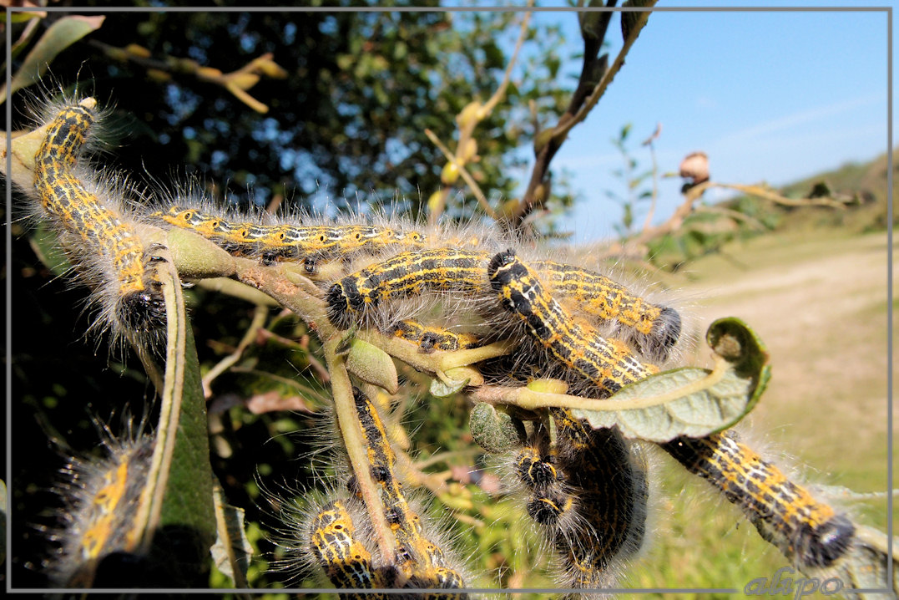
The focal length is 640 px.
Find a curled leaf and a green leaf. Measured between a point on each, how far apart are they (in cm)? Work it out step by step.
Curled leaf: pixel (691, 392), depth ≈ 7.4 cm
Green leaf: pixel (181, 459), depth ≈ 7.0 cm
Difference in the image plane ≈ 5.7 cm
Depth difference = 7.4 - 7.0 = 0.4 cm
Distance = sqrt(difference in the image plane^2 + depth difference^2) = sqrt(5.7^2 + 0.4^2) = 5.7 cm
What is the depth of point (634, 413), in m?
0.08
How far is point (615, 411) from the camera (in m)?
0.08
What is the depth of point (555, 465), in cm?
9.6
